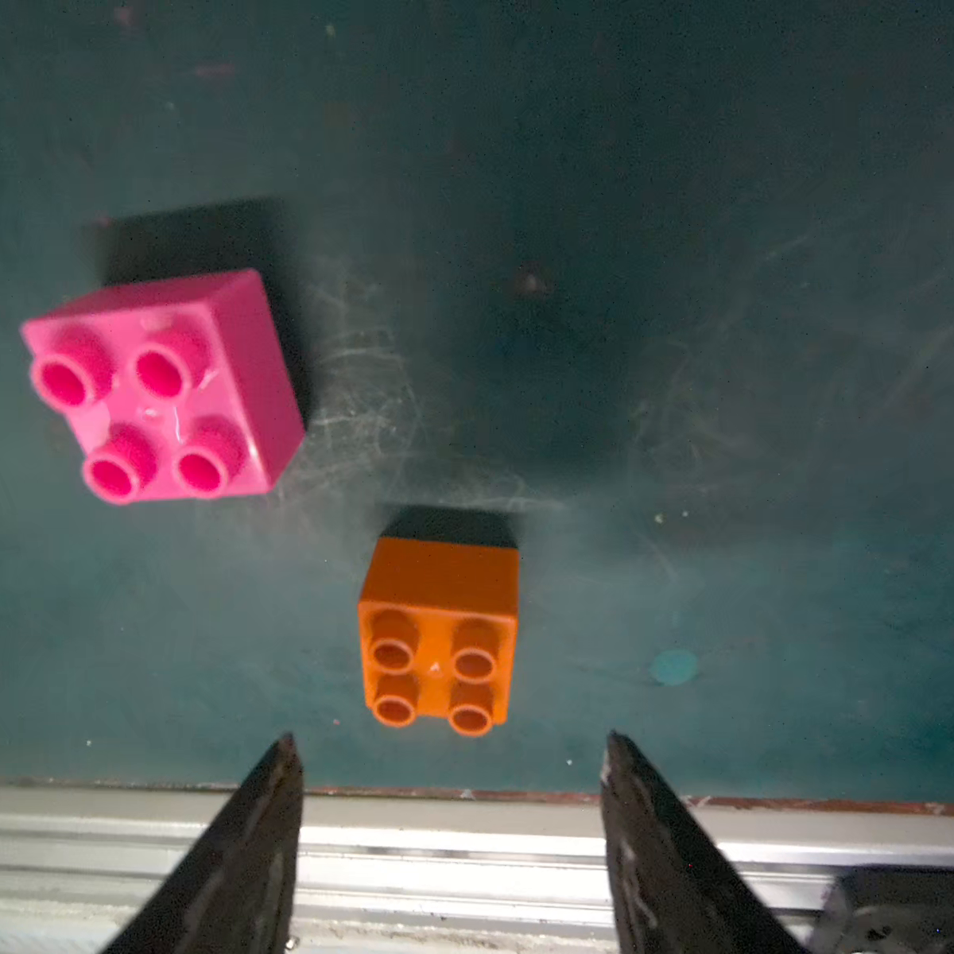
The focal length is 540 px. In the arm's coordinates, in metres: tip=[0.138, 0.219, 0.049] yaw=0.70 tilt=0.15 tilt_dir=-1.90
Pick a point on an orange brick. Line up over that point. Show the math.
Orange brick: pixel (438, 607)
Going straight down, the gripper lands at: (452, 676)
Gap right in the picture ~ -0.003 m
Gap up in the picture ~ 0.017 m
Picture right, in the arm's axes = (cos(yaw), sin(yaw)) = (cos(0.70), sin(0.70)) = (0.765, 0.644)
Picture up, in the arm's axes = (-sin(yaw), cos(yaw)) = (-0.644, 0.765)
Move = gap right * picture right + gap up * picture up = -0.003 * (0.765, 0.644) + 0.017 * (-0.644, 0.765) = (-0.013, 0.011) m
New position = tip + move = (0.138, 0.219) + (-0.013, 0.011) = (0.125, 0.230) m
Length of the move = sqrt((-0.013)**2 + 0.011**2) = 0.017 m
Lined up before moving (within 0.02 m)? 0.017 < 0.02, so yes
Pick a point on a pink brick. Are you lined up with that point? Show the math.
Pink brick: pixel (157, 359)
Going straight down, the gripper lands at: (452, 676)
Gap right in the picture ~ -0.048 m
Gap up in the picture ~ 0.063 m
Picture right, in the arm's axes = (cos(yaw), sin(yaw)) = (cos(0.70), sin(0.70)) = (0.765, 0.644)
Picture up, in the arm's axes = (-sin(yaw), cos(yaw)) = (-0.644, 0.765)
Move = gap right * picture right + gap up * picture up = -0.048 * (0.765, 0.644) + 0.063 * (-0.644, 0.765) = (-0.077, 0.017) m
New position = tip + move = (0.138, 0.219) + (-0.077, 0.017) = (0.061, 0.236) m
Length of the move = sqrt((-0.077)**2 + 0.017**2) = 0.079 m
Lined up (within 0.02 m)? 0.079 >= 0.02, so no
